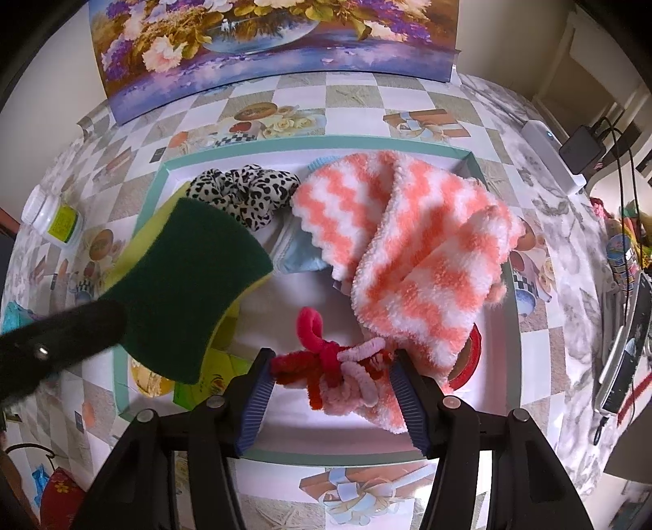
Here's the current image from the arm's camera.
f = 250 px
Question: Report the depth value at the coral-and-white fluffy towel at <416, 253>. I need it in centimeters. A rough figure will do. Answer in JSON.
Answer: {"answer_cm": 11}

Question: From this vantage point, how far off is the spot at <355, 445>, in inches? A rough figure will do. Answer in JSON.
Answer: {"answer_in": 6}

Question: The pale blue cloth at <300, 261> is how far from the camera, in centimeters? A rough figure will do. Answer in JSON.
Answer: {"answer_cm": 14}

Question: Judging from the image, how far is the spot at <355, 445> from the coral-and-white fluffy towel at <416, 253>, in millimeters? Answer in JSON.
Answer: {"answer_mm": 128}

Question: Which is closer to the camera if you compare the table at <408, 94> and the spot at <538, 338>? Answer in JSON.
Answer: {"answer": "spot at <538, 338>"}

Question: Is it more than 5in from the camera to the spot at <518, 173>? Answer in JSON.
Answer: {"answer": true}

